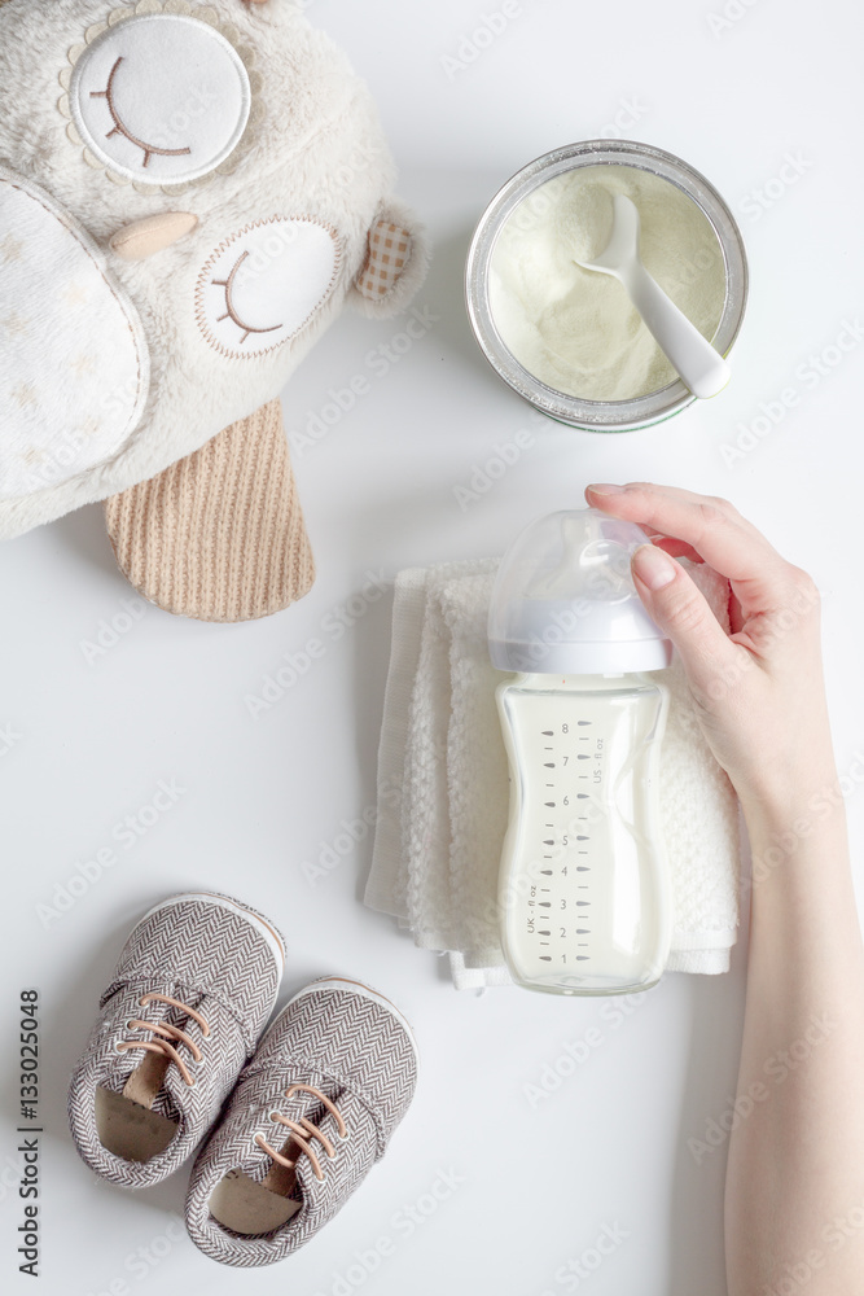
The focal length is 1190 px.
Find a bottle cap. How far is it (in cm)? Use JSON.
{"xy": [573, 600], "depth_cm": 40.5}
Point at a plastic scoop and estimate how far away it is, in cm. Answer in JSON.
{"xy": [659, 305], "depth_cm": 41.2}
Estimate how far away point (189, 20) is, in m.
0.37
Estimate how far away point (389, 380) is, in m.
0.48
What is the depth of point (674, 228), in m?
0.43
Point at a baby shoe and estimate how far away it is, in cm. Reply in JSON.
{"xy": [172, 1036], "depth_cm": 49.2}
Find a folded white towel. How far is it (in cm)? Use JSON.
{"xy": [474, 786], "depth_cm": 46.1}
